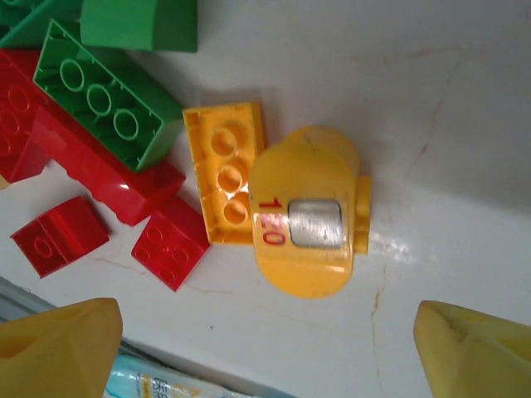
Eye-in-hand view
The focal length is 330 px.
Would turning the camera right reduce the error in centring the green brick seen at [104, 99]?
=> no
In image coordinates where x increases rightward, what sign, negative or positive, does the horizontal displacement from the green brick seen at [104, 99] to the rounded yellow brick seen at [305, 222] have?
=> positive
